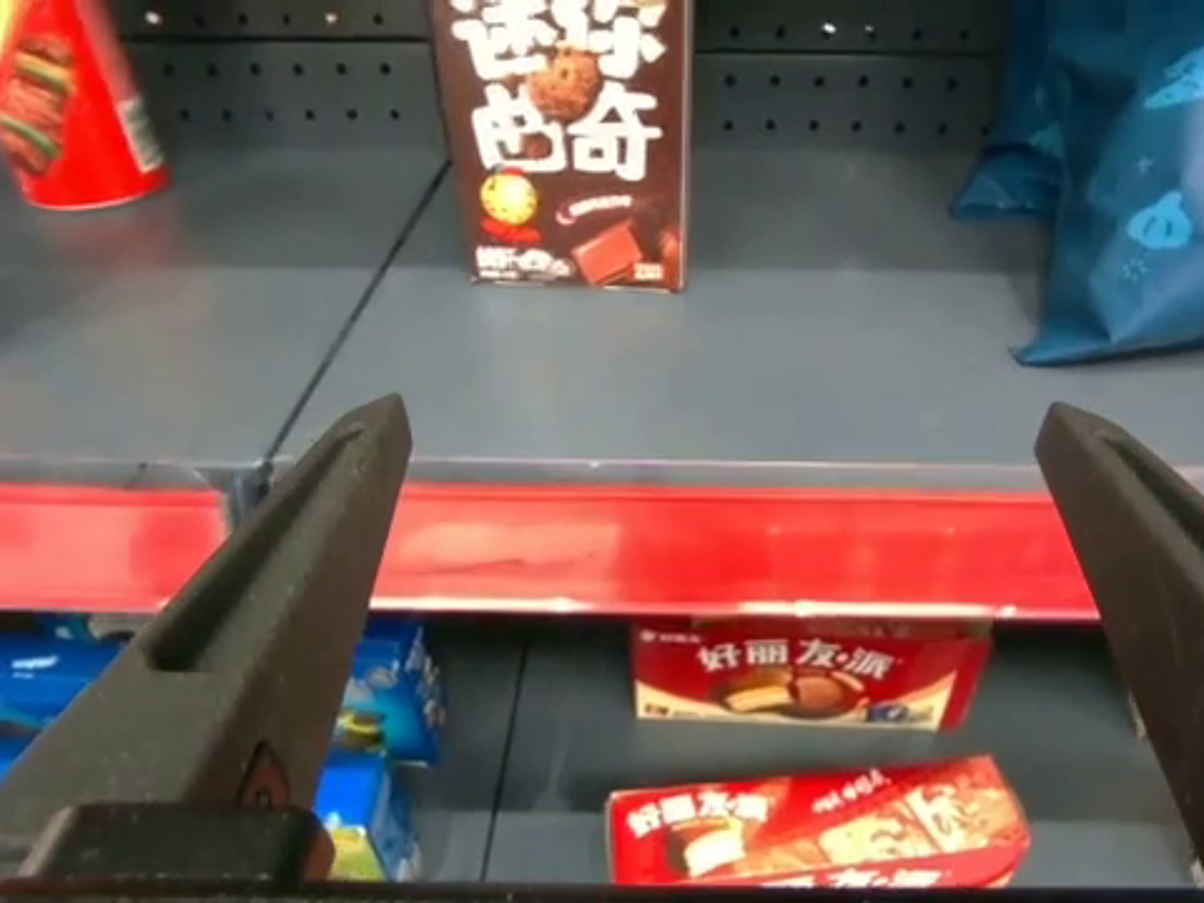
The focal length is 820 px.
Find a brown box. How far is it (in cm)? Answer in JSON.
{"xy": [563, 139], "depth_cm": 31.8}
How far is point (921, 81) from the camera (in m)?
0.471
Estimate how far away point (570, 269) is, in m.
0.350
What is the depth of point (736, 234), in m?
0.398
